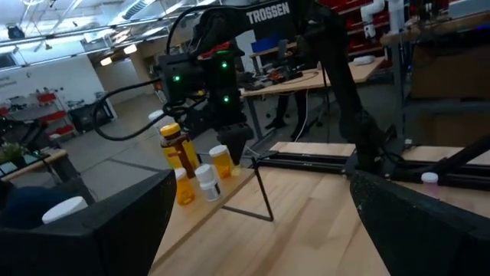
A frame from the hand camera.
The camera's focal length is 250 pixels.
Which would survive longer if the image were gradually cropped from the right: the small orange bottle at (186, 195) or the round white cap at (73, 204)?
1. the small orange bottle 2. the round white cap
2

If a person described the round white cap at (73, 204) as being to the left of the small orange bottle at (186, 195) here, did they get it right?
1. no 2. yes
2

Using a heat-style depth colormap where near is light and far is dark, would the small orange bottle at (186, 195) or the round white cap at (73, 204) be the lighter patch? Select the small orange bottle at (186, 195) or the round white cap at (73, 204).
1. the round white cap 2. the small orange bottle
1

